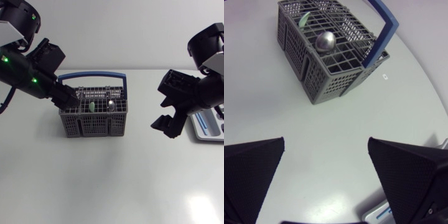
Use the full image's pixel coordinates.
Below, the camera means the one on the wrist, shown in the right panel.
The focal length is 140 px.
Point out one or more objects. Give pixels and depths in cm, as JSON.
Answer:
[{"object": "spoon", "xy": [325, 41], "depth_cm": 17.8}]

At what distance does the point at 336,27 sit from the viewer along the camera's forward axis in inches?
8.81

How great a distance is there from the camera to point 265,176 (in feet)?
0.235

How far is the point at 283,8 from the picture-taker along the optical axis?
205 millimetres

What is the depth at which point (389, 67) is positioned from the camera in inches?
16.52

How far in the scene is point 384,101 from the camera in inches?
14.27

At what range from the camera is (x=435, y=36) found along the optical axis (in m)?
0.397

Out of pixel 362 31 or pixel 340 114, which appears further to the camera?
pixel 340 114

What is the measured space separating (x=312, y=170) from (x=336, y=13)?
1.047 feet

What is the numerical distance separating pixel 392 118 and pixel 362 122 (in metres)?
0.098

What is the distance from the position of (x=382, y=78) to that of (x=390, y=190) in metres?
0.367

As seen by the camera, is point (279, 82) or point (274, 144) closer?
point (274, 144)

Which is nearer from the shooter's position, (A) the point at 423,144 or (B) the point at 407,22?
(A) the point at 423,144

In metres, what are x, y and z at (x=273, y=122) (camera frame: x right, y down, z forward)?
(-0.120, 0.021, 0.253)

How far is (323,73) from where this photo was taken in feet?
0.627

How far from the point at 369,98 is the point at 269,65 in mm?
256

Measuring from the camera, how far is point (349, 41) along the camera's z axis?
22.0 cm

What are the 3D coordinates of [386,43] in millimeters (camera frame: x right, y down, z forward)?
(71, -93, 171)
